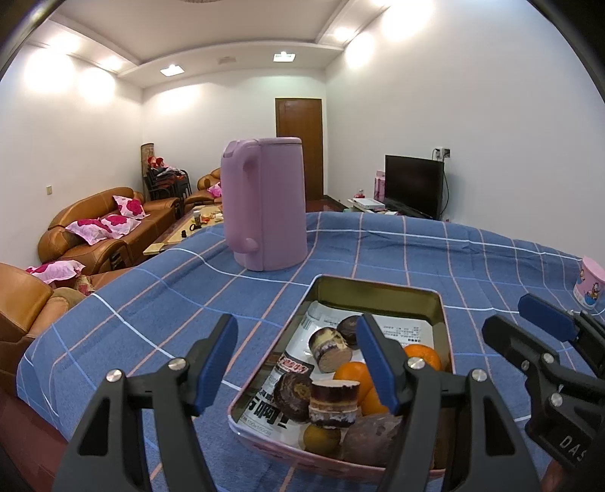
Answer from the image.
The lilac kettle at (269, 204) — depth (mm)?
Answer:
344 mm
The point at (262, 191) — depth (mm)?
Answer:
331 mm
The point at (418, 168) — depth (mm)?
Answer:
1529 mm
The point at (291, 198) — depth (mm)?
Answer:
365 mm
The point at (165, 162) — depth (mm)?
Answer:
3559 mm
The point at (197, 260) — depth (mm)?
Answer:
375 mm
